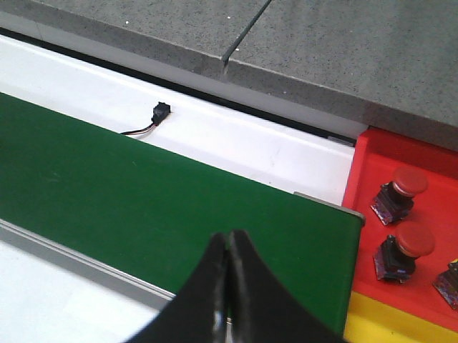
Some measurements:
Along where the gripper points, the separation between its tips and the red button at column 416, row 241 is 201 millimetres.
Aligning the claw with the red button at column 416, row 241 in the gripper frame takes 180 millimetres right and 121 millimetres down.
